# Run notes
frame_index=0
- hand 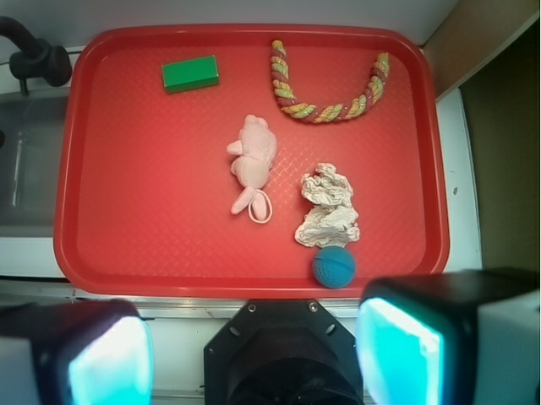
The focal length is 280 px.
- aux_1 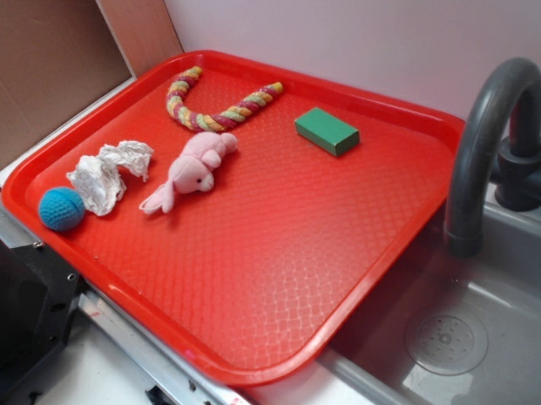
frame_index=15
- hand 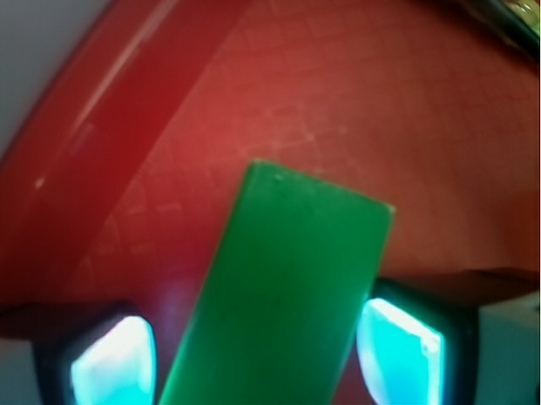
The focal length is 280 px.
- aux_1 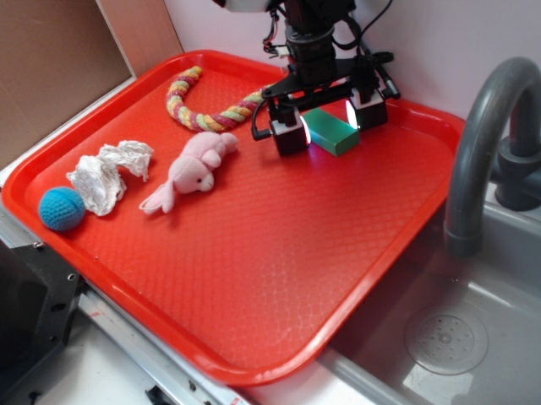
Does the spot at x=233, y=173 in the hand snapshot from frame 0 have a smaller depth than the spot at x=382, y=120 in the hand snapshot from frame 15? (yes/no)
no
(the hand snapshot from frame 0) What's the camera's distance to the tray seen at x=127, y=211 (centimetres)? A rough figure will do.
29cm
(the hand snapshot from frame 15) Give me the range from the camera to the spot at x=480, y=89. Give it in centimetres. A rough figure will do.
10cm
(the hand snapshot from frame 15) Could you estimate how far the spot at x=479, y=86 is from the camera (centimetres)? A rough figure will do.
10cm
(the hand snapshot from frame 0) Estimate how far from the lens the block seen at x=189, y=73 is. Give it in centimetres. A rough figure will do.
30cm
